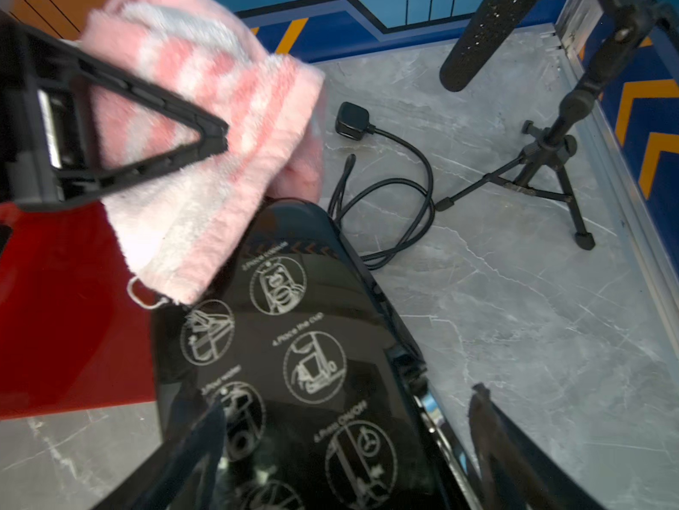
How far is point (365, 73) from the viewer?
47.7 centimetres

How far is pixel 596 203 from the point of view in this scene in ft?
1.13

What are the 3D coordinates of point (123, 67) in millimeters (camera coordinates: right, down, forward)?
(-102, -82, 137)

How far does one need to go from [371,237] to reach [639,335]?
0.990ft

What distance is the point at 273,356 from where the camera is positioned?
107 mm

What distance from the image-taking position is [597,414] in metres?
0.28

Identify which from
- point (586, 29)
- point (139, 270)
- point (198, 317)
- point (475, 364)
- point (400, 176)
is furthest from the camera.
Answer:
point (586, 29)

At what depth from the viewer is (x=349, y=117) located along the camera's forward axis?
1.323 ft

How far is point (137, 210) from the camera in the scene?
0.501 ft

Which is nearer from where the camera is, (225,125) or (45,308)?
(225,125)

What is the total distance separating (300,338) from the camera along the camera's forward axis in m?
0.11

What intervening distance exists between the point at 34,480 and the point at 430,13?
0.80 metres

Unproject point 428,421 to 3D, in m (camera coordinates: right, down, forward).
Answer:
(0.030, 0.052, 0.097)

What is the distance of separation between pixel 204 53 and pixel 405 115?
353mm

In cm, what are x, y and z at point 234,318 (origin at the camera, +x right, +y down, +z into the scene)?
(-4.2, 2.4, 11.7)

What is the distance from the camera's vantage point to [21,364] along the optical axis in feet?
0.75

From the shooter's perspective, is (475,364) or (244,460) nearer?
(244,460)

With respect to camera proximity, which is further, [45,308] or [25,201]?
[45,308]

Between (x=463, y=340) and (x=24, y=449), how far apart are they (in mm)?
538

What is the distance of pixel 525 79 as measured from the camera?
422 mm

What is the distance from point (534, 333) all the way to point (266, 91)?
0.34m

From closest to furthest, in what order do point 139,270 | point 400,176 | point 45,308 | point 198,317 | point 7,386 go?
point 198,317 < point 139,270 < point 7,386 < point 45,308 < point 400,176

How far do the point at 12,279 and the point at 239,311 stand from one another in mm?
232
